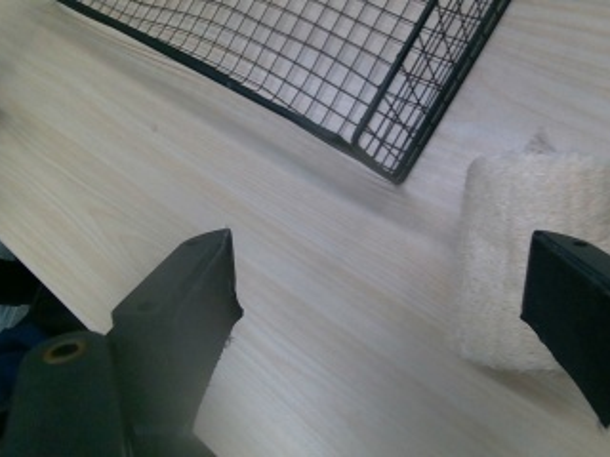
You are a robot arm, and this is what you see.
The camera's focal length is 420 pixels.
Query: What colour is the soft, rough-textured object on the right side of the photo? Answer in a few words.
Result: Off-white or cream
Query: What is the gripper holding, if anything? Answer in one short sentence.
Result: The gripper is not holding anything.
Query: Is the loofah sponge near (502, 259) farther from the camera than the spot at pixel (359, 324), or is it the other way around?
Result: The spot at pixel (359, 324).
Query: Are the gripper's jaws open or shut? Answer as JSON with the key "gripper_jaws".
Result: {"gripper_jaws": "open"}
